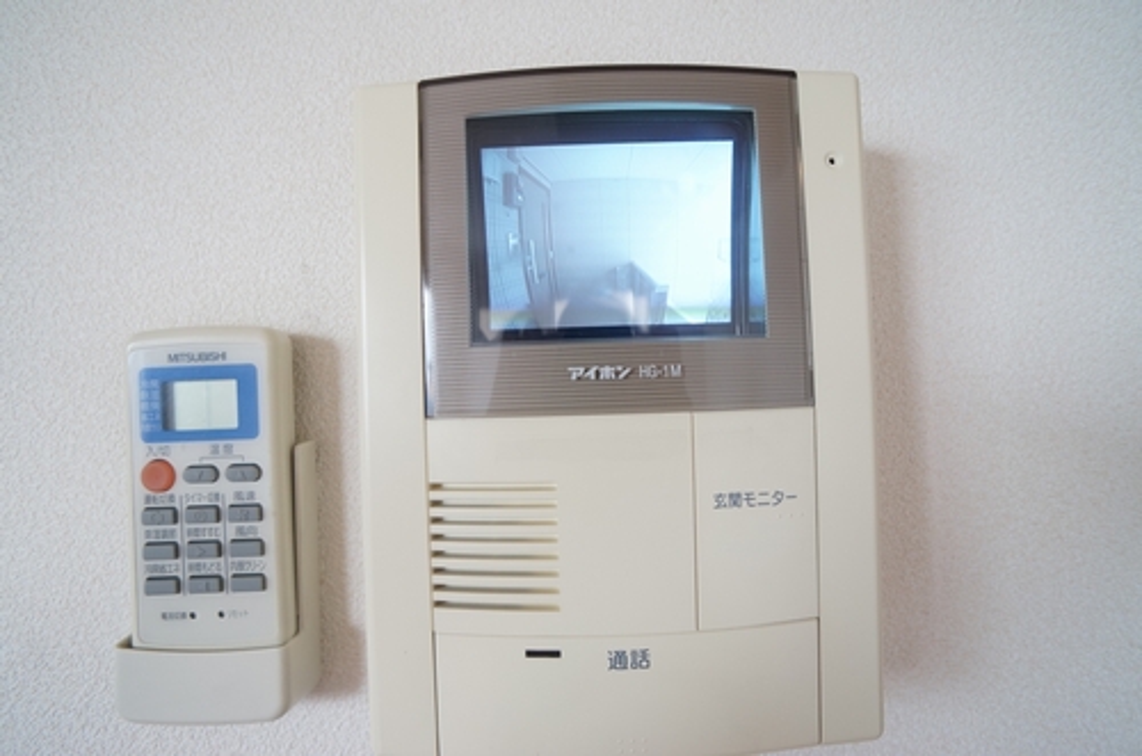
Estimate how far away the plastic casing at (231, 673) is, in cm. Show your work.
Edges: (298, 443), (298, 701)
Physical span across the line of sight ~ 9.8 cm
Span in the image = 701 - 443 = 258 px
Focal length ~ 760 px
Depth = focal length * physical span / span in the image = 760 * 9.8 / 258 = 28.9 cm
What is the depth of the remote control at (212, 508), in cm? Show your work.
Edges: (210, 328), (214, 650)
Physical span across the line of sight ~ 12.0 cm
Span in the image = sqrt((214 - 210)**2 + (650 - 328)**2) = 322 px
Depth = focal length * physical span / span in the image = 760 * 12.0 / 322 = 28.3 cm
